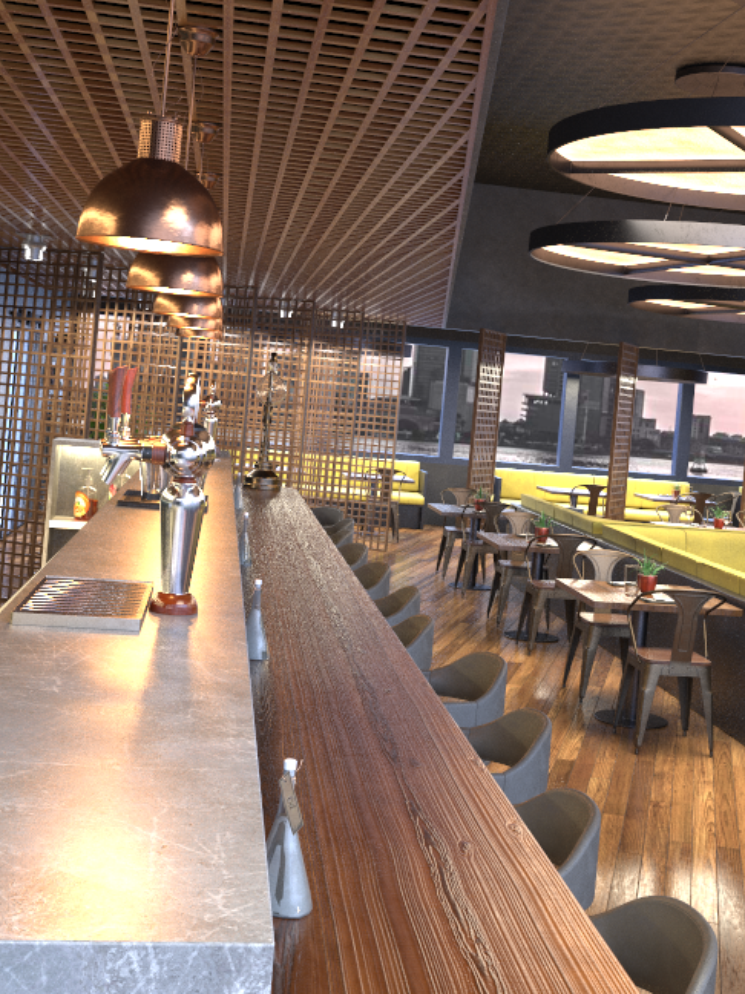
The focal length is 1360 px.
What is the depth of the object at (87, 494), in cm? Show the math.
Edges: (90, 467), (84, 521)
Actual size ≈ 31.8 cm
Apparent size = √((90 - 84)² + (521 - 467)²) = 54 px
Distance = focal length · actual size / apparent size = 1360 · 31.8 / 54 = 800.9 cm
